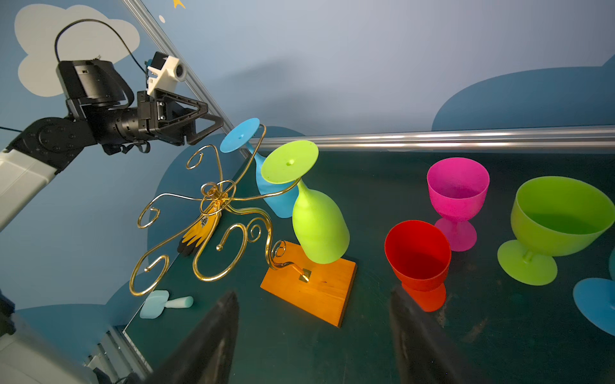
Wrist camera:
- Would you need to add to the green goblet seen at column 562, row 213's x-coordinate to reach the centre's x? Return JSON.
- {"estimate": "no"}
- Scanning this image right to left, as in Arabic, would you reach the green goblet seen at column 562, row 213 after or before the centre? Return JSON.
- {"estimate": "before"}
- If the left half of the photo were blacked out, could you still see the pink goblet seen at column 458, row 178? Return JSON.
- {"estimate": "yes"}
